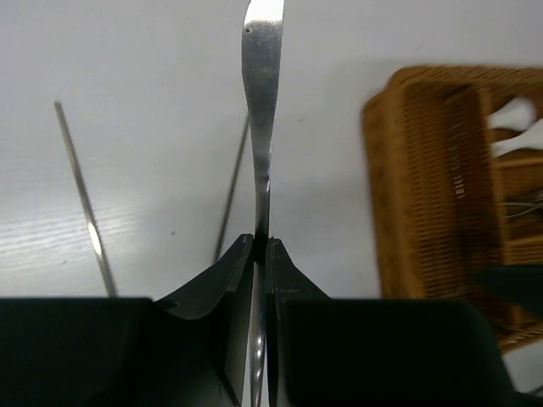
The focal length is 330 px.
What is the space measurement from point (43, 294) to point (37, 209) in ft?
0.215

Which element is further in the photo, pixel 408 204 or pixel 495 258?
pixel 495 258

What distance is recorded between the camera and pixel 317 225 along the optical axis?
335mm

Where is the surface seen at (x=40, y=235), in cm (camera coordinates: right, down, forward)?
(-17.9, 2.2, 25.5)

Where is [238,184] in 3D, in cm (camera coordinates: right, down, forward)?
(-3.0, -2.1, 31.1)

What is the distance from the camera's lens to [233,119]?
313 mm

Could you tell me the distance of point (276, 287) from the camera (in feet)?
0.287

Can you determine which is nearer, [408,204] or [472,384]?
[472,384]

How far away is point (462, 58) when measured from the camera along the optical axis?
41.6 centimetres

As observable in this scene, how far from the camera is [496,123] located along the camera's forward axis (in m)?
0.406

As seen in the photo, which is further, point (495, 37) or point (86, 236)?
point (495, 37)

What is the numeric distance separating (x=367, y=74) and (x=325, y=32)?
64 millimetres

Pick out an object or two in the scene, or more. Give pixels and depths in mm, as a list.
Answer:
- silver utensil (260, 75): 125 mm
- wicker tray (425, 212): 374 mm

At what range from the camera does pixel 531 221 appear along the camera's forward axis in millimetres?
429

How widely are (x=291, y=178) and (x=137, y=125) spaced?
14.7 centimetres

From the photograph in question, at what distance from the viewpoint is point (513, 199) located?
1.377 feet

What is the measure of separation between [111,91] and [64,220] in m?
0.113

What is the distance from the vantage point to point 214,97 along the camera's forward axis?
30.8cm
